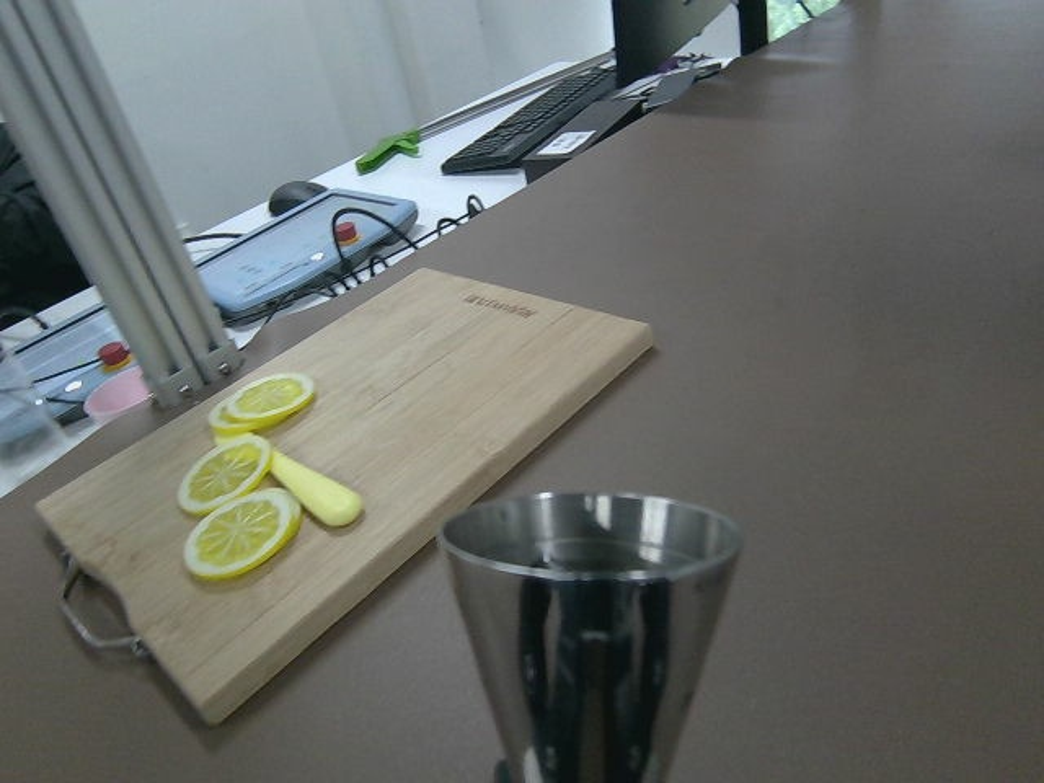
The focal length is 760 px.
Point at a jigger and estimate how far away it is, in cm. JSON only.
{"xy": [592, 594], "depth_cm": 9.9}
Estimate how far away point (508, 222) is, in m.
0.733
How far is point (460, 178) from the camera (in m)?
1.203
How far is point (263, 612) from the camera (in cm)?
35.9
